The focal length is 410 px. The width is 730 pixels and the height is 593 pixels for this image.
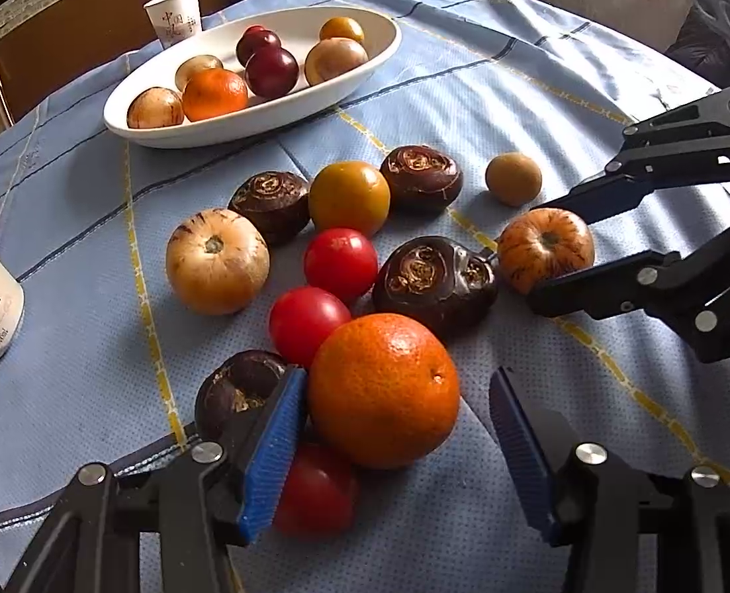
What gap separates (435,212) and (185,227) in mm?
118

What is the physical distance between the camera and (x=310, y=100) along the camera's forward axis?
0.743 ft

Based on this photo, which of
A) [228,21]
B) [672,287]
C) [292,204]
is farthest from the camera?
[228,21]

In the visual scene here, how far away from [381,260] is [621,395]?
118mm

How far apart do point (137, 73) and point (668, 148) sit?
1.377 ft

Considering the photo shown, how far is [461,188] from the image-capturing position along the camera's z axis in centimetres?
19.5

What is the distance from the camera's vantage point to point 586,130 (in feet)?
0.768

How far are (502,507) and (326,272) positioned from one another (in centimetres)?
10.5

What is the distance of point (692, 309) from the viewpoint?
0.096 meters

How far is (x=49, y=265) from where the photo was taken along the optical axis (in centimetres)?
21.0

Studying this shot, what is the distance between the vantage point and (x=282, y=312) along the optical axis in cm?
14.2

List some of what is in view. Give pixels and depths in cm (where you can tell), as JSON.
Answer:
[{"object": "paper cup", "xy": [174, 14], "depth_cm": 36.4}, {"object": "small brown fruit", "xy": [513, 180], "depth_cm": 18.3}, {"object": "water chestnut", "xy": [239, 388]}, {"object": "white oval bowl", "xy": [298, 114], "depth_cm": 23.3}, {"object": "orange", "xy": [384, 388], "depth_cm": 10.5}, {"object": "yellow tomato", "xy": [349, 198], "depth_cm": 16.7}]

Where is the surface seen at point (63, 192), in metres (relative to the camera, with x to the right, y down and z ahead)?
(-0.250, -0.080, 0.259)

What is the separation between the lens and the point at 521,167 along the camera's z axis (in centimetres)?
18.1

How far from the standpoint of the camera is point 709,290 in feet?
0.305

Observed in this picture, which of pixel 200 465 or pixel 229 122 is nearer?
pixel 200 465

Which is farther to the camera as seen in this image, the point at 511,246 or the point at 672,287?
the point at 511,246

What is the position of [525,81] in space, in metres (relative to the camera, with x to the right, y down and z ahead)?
(0.129, -0.175, 0.279)
